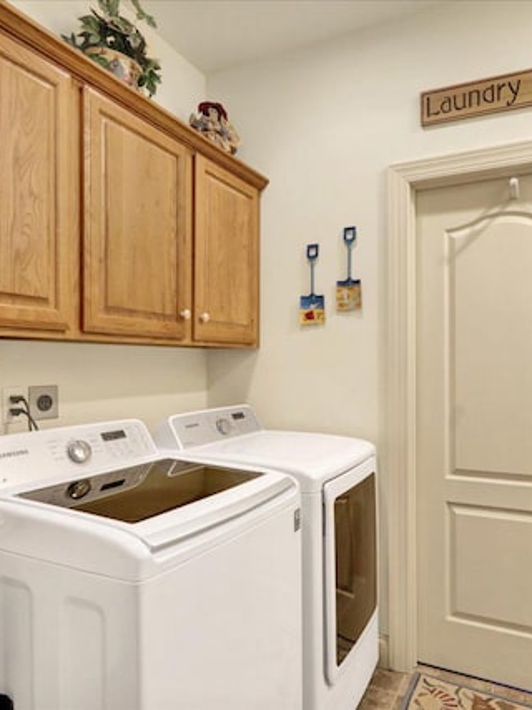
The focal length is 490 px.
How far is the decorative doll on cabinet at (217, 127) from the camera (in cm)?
207.2
